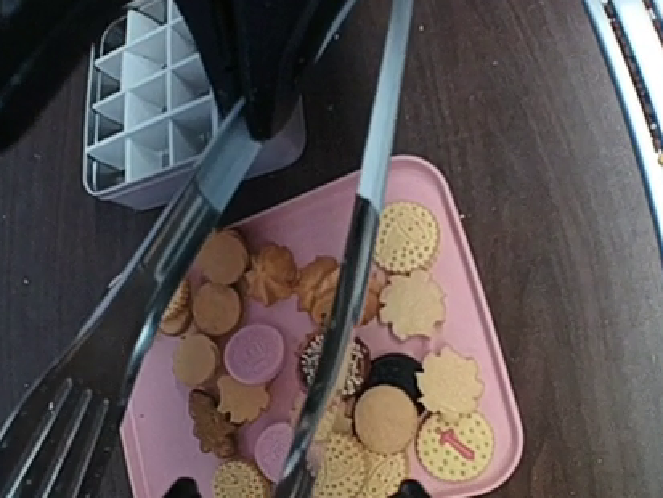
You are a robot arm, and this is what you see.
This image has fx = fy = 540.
Tell me the distance from the viewpoint to the point at (565,76). Measure in mm. No need to be exact.
323 millimetres.
Tell me the distance from the viewpoint to the point at (122,460). Measure in mm. No need to be exact.
420 millimetres.
Tell me the distance from the viewpoint to the point at (122,320). Measure in mm. No need to be exact.
114 millimetres.
Tell me the distance from the viewpoint to the point at (39,216). Measure in mm. No need to be exact.
520 millimetres.
